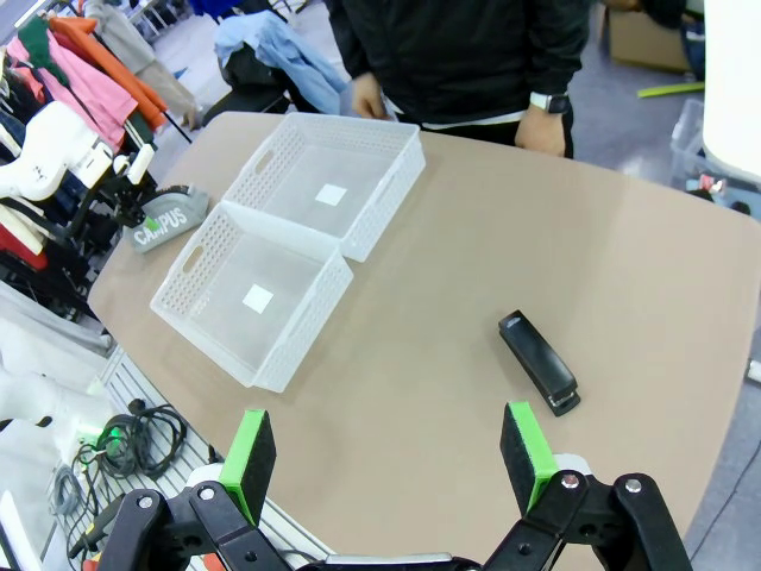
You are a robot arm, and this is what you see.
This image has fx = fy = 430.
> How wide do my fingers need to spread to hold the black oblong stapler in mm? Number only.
36
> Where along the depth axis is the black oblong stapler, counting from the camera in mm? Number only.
382
